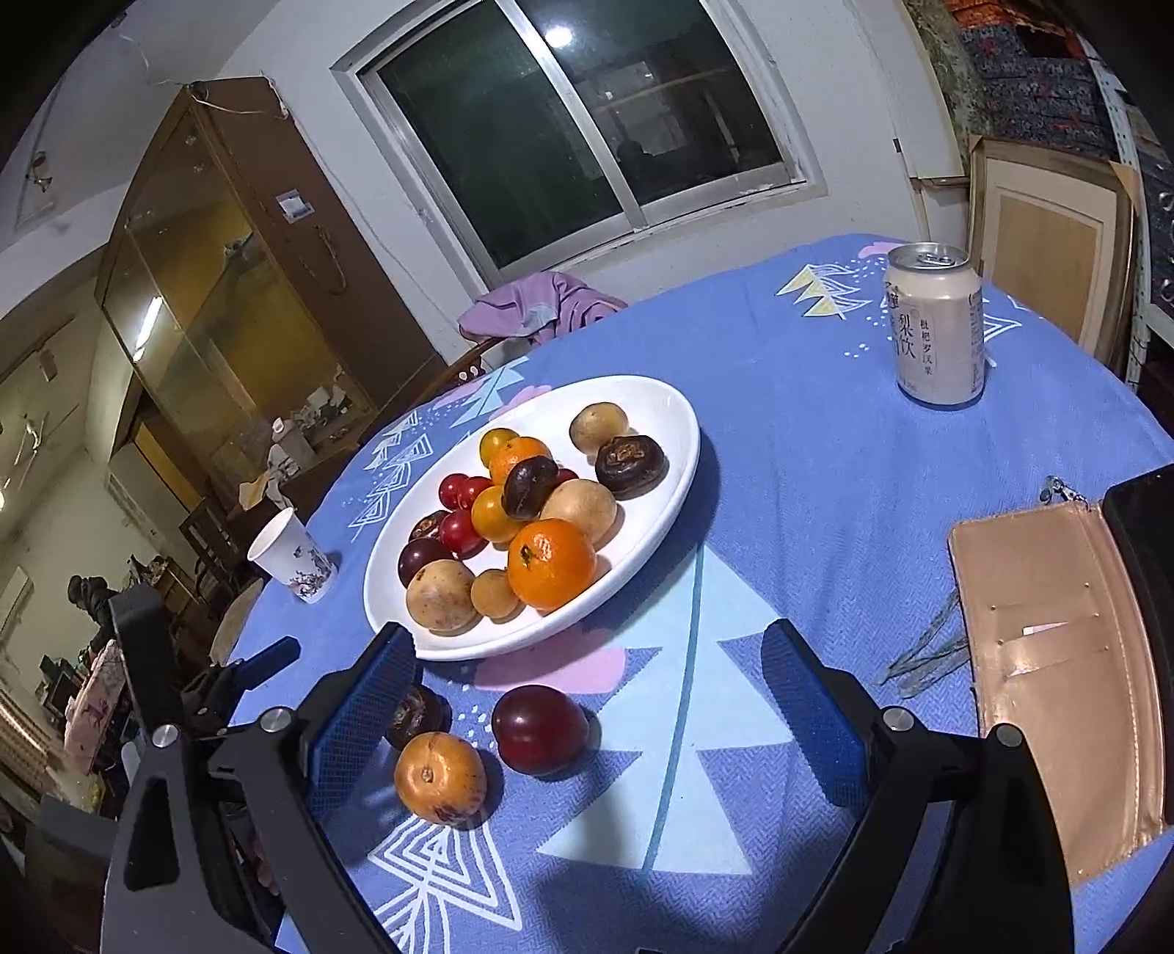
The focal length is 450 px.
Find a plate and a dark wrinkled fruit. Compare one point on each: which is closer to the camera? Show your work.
Plate: pixel (658, 409), depth ≈ 30.4 cm
Dark wrinkled fruit: pixel (532, 478), depth ≈ 25.0 cm
Comparison: 25.0 < 30.4
Closer to the camera: dark wrinkled fruit
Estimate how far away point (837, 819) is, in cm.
10.8
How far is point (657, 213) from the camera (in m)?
1.19
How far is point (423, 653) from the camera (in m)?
0.21
